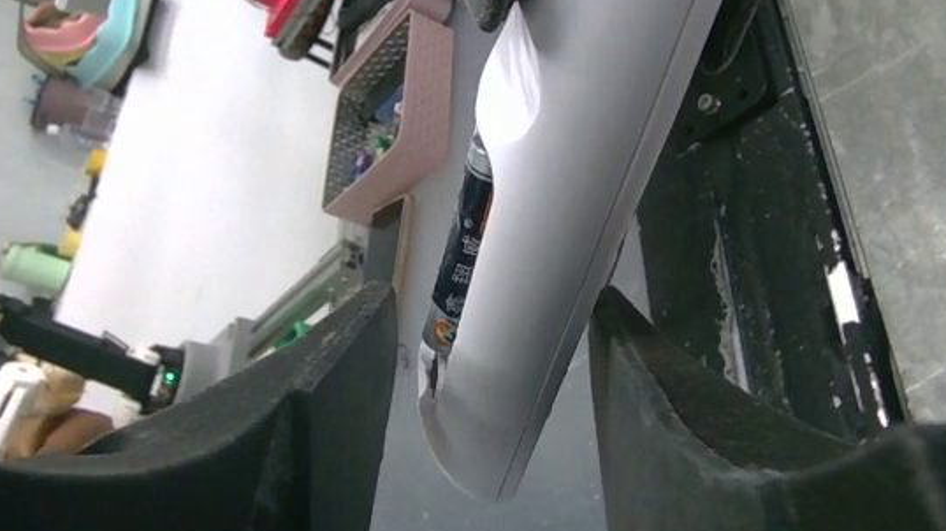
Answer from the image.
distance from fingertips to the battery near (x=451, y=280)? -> ~1.9 centimetres
